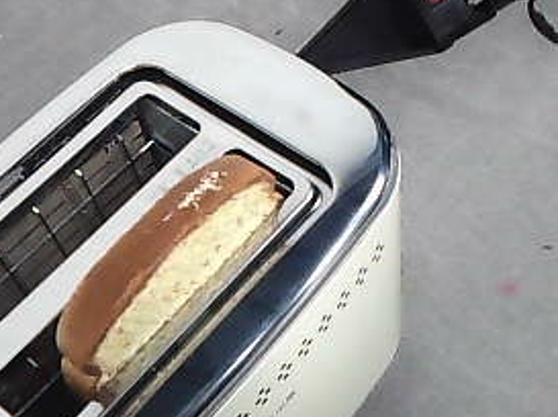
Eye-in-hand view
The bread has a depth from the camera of 32.2 centimetres.
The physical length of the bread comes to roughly 10.1 centimetres.
